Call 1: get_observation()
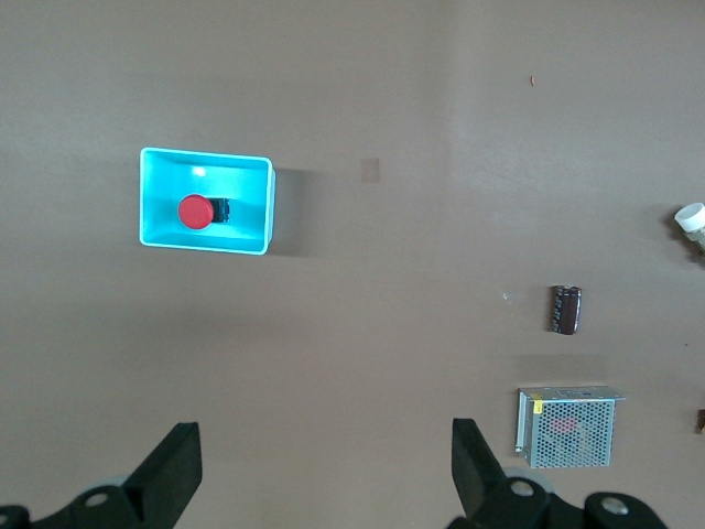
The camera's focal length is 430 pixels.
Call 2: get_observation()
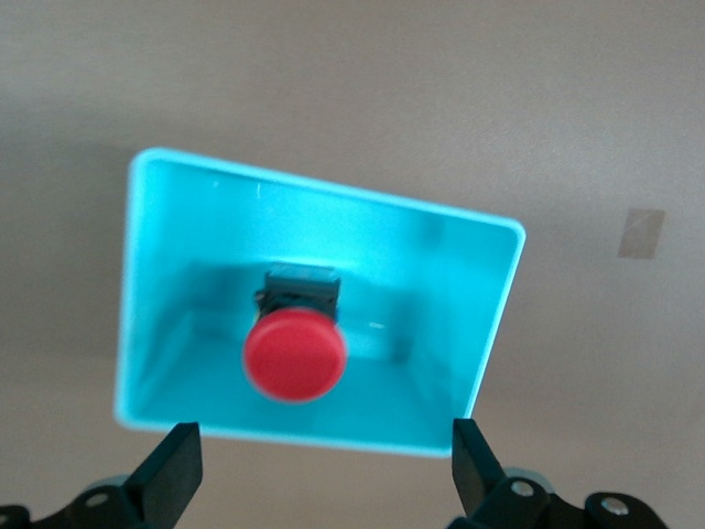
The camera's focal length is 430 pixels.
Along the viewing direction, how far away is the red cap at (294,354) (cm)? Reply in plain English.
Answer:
Somewhere near 16.1 cm.
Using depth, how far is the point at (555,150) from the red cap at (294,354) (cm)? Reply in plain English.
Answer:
I'd say 17.9 cm.
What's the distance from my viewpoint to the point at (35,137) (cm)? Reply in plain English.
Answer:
Looks like 20.1 cm.
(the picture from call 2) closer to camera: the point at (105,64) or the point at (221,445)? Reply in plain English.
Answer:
Pretty sure it's the point at (105,64).
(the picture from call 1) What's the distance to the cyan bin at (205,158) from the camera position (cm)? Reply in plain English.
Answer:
The depth is 49.2 cm.
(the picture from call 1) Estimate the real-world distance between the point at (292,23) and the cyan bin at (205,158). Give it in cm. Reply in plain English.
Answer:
About 19.7 cm.
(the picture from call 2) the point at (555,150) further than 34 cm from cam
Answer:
No
